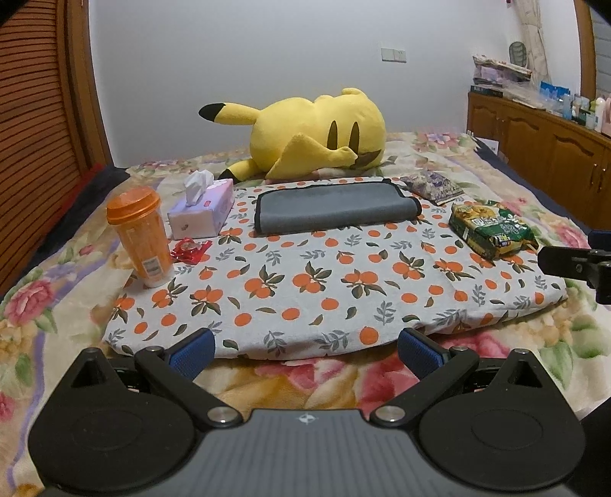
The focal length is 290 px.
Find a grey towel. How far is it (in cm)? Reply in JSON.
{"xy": [336, 207], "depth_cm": 51.4}
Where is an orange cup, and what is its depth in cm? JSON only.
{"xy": [139, 235], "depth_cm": 33.0}
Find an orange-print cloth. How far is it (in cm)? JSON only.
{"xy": [324, 283], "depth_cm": 37.4}
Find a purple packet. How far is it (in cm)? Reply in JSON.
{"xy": [433, 185], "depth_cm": 57.1}
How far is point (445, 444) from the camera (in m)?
0.045
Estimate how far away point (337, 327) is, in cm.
31.1
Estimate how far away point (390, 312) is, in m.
0.322
